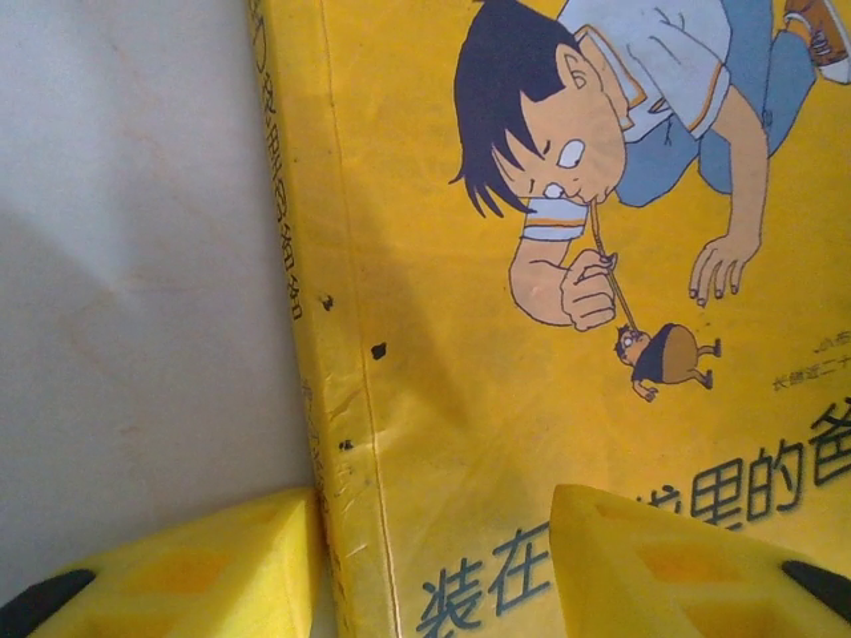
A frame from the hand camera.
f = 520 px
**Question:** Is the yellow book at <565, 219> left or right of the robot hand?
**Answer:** right

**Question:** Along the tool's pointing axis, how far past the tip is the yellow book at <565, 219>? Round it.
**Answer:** roughly 3 cm

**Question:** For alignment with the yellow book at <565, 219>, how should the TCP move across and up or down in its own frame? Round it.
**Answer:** right 2 cm, up 5 cm

